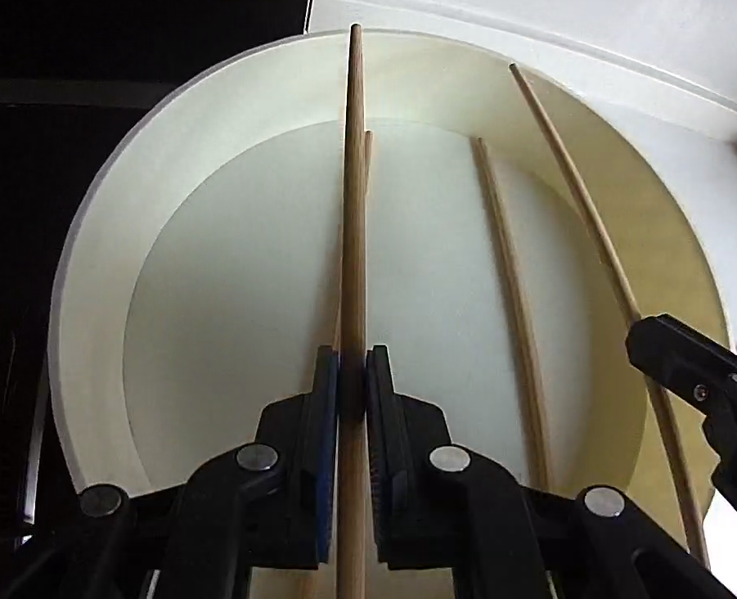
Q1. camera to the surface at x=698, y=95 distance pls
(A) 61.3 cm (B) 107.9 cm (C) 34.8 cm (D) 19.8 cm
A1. C

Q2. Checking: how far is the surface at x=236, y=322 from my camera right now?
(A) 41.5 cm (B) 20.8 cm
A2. B

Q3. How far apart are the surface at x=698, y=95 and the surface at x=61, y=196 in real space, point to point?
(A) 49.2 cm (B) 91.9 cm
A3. A

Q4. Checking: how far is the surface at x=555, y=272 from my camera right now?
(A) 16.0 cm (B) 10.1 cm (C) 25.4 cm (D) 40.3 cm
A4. C

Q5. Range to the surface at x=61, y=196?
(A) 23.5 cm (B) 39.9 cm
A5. A

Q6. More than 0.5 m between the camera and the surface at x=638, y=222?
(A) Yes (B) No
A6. B

